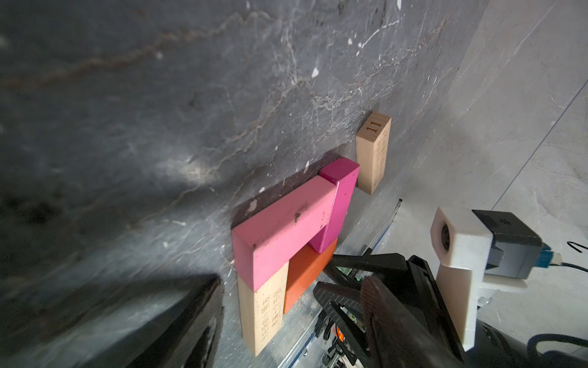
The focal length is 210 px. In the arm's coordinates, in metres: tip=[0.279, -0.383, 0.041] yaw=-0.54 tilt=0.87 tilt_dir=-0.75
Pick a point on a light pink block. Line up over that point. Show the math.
Light pink block: pixel (274, 234)
Going straight down, the gripper lands at: (274, 274)
Error right in the image ~ 0.002 m
Error up in the image ~ 0.028 m
Image right, in the arm's axes = (cos(yaw), sin(yaw)) = (cos(-0.54), sin(-0.54)) = (0.858, -0.514)
Image up, in the arm's axes = (-sin(yaw), cos(yaw)) = (0.514, 0.858)
Move = error right * image right + error up * image up = 0.002 * (0.858, -0.514) + 0.028 * (0.514, 0.858) = (0.016, 0.023) m
New position = tip + move = (0.279, -0.383) + (0.016, 0.023) = (0.295, -0.360) m
Length of the move = sqrt(0.016**2 + 0.023**2) = 0.028 m
Lined up to begin with (within 0.02 m)? 0.028 >= 0.02, so no
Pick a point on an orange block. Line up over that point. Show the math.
Orange block: pixel (309, 262)
Going straight down, the gripper lands at: (274, 274)
Error right in the image ~ 0.033 m
Error up in the image ~ -0.032 m (measured parallel to the ground, though from here the point appears above the landing spot)
Image right, in the arm's axes = (cos(yaw), sin(yaw)) = (cos(-0.54), sin(-0.54)) = (0.858, -0.514)
Image up, in the arm's axes = (-sin(yaw), cos(yaw)) = (0.514, 0.858)
Move = error right * image right + error up * image up = 0.033 * (0.858, -0.514) + (-0.032) * (0.514, 0.858) = (0.012, -0.044) m
New position = tip + move = (0.279, -0.383) + (0.012, -0.044) = (0.291, -0.427) m
Length of the move = sqrt(0.012**2 + (-0.044)**2) = 0.046 m
Lined up to begin with (within 0.02 m)? 0.046 >= 0.02, so no
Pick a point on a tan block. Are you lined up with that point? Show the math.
Tan block: pixel (372, 137)
Going straight down, the gripper lands at: (274, 274)
Error right in the image ~ 0.096 m
Error up in the image ~ 0.034 m
Image right, in the arm's axes = (cos(yaw), sin(yaw)) = (cos(-0.54), sin(-0.54)) = (0.858, -0.514)
Image up, in the arm's axes = (-sin(yaw), cos(yaw)) = (0.514, 0.858)
Move = error right * image right + error up * image up = 0.096 * (0.858, -0.514) + 0.034 * (0.514, 0.858) = (0.100, -0.020) m
New position = tip + move = (0.279, -0.383) + (0.100, -0.020) = (0.379, -0.403) m
Length of the move = sqrt(0.100**2 + (-0.020)**2) = 0.102 m
Lined up (within 0.02 m)? 0.102 >= 0.02, so no
